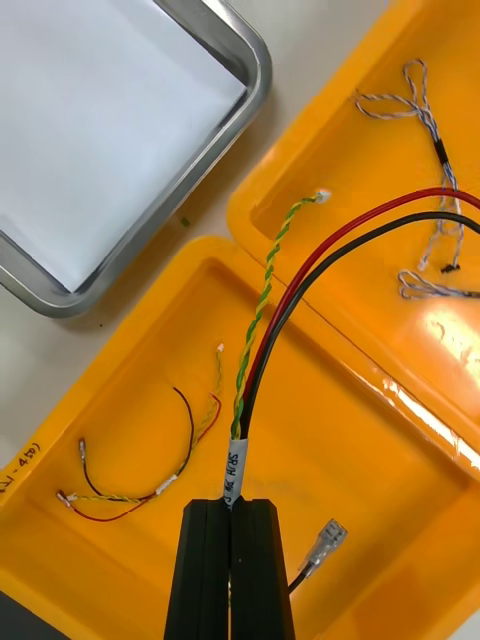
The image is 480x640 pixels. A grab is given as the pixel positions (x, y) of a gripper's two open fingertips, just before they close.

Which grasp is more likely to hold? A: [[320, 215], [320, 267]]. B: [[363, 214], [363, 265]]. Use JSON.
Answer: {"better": "B", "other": "off_balance"}

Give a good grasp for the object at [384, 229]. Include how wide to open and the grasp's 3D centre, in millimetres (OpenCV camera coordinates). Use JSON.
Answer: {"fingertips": [[394, 200], [399, 247]], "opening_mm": 33, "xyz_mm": [117, -67, 278]}

